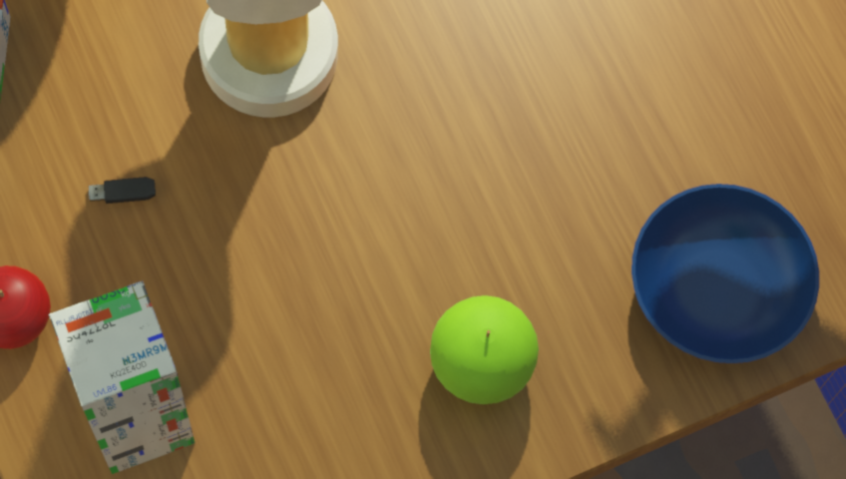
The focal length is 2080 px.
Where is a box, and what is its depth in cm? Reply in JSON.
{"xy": [124, 376], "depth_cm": 136.5}
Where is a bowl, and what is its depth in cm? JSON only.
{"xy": [725, 273], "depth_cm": 161.2}
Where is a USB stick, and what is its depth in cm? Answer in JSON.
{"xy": [123, 190], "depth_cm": 161.0}
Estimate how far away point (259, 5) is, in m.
1.472
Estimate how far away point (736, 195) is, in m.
1.606
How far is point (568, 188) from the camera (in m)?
1.635
